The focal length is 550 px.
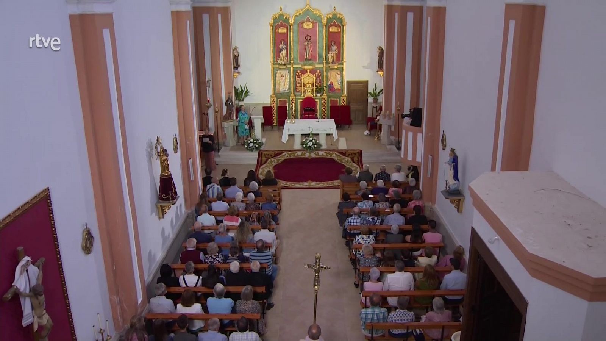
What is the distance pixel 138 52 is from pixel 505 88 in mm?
5561

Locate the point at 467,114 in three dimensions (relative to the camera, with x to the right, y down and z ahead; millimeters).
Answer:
(2808, -962, 9328)

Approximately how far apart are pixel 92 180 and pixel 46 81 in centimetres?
153

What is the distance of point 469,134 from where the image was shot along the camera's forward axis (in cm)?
921

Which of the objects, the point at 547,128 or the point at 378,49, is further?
the point at 378,49

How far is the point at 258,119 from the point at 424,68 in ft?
24.2

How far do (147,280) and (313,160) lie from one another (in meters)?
8.83

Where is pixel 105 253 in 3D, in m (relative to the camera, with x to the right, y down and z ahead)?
(-2.61, 1.10, 7.23)

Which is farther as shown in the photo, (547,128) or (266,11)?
(266,11)

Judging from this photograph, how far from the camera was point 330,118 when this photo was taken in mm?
20766

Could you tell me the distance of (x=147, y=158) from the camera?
8938 millimetres

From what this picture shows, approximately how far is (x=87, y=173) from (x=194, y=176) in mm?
5321

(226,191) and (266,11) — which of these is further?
(266,11)

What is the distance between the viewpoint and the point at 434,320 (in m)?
7.60

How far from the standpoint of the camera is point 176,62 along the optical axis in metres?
11.1

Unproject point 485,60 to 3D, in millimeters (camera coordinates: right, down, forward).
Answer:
(2821, -1702, 8438)

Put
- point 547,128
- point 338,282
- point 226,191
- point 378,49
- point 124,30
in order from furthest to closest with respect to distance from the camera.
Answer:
point 378,49, point 226,191, point 338,282, point 124,30, point 547,128

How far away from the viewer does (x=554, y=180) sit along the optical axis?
5926mm

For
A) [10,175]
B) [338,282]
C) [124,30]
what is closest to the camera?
[10,175]

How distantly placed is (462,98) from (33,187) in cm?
705

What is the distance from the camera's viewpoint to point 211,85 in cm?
1780

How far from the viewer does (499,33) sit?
25.8ft

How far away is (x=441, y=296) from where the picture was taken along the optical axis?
8336 mm
